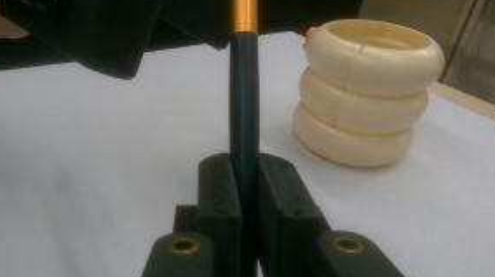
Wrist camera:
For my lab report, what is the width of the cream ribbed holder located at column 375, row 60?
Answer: 9.4 centimeters.
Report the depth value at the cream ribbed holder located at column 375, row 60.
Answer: 26.1 centimeters.
